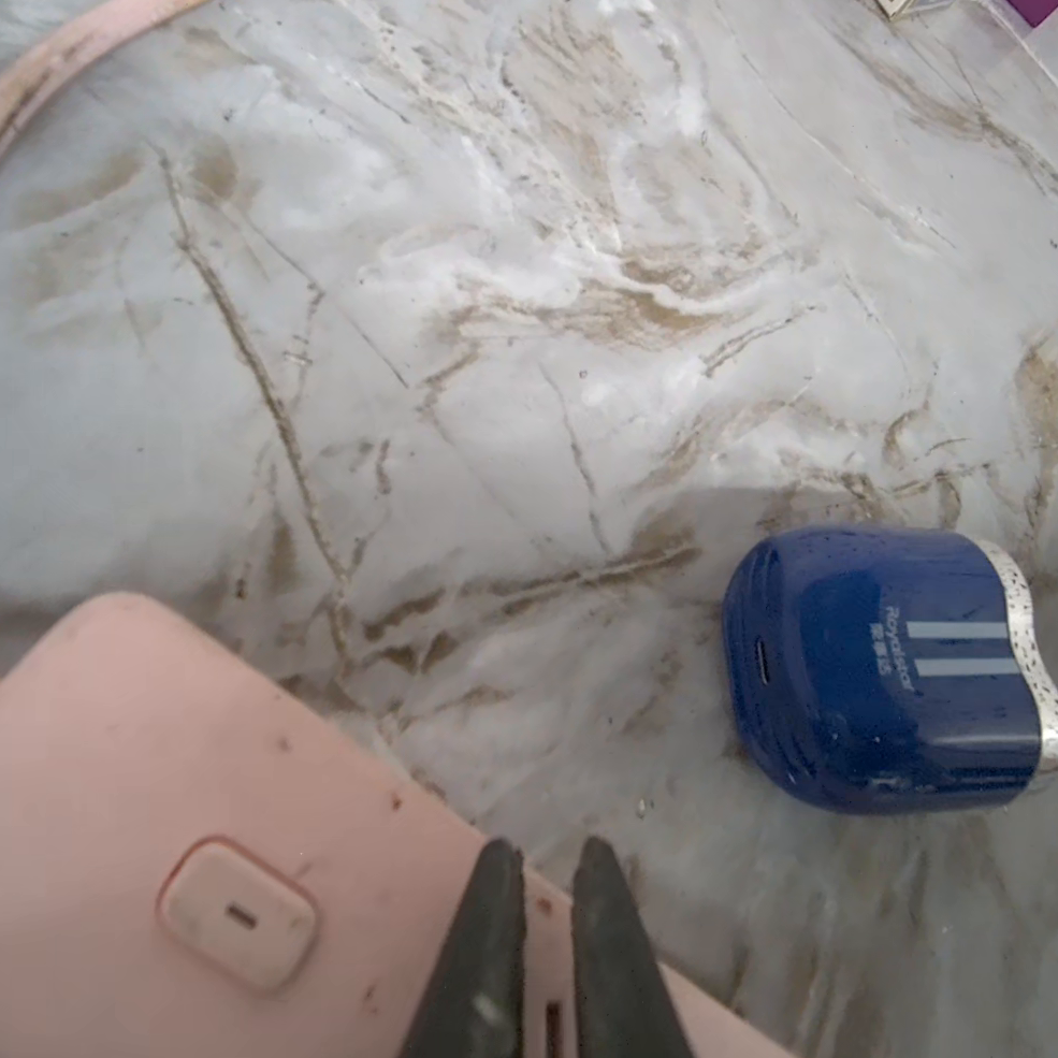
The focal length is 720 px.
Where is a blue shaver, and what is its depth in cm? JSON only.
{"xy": [895, 693], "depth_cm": 13.3}
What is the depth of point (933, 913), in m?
0.157
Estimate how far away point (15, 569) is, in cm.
11.0
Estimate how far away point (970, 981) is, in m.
0.154
